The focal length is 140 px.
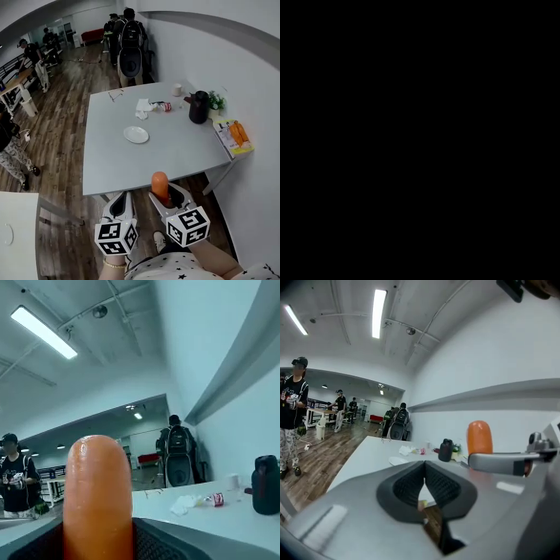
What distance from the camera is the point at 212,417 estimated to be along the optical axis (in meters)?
1.635

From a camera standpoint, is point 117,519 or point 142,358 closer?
point 117,519

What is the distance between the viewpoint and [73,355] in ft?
6.965

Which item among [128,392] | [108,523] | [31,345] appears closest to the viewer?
[108,523]

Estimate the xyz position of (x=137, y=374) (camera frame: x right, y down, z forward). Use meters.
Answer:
(-0.019, -0.956, 3.077)

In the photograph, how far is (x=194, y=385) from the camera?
1.522 metres

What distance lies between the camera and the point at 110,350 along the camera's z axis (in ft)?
9.424

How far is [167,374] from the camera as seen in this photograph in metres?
2.969

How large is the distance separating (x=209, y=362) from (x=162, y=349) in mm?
2043

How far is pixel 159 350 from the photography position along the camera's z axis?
10.025 feet

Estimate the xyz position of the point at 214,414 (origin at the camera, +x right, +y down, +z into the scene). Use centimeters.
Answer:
(78.8, -7.5, 155.3)

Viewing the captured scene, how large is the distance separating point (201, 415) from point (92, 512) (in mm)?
2163

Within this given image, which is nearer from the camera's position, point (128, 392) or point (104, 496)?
point (104, 496)

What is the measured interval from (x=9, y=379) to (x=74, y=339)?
1.945 meters

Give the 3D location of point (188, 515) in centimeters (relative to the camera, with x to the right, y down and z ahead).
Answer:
(24.8, 42.3, 59.5)

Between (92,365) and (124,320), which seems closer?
(124,320)

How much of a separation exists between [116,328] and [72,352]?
0.864 meters

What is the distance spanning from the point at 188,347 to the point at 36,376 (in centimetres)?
310.7

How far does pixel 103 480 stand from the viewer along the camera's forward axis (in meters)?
0.082

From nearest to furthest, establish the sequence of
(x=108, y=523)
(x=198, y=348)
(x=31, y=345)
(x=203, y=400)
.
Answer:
(x=108, y=523), (x=198, y=348), (x=203, y=400), (x=31, y=345)

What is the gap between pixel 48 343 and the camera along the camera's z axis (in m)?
1.674

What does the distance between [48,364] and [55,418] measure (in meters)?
1.343

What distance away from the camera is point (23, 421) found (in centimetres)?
340.6
